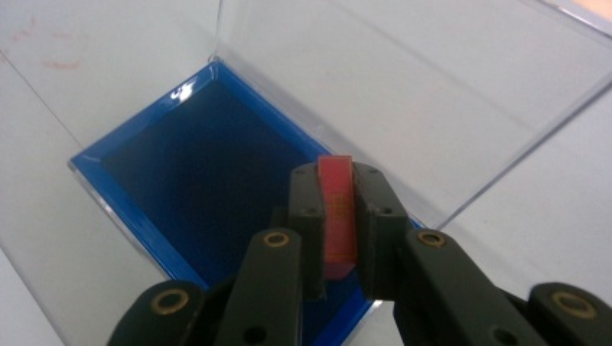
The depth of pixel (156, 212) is 13 centimeters.
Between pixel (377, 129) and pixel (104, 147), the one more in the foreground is pixel (104, 147).
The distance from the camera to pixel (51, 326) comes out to 12 centimeters.
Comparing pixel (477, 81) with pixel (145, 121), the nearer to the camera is pixel (145, 121).
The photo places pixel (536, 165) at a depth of 16 centimeters.
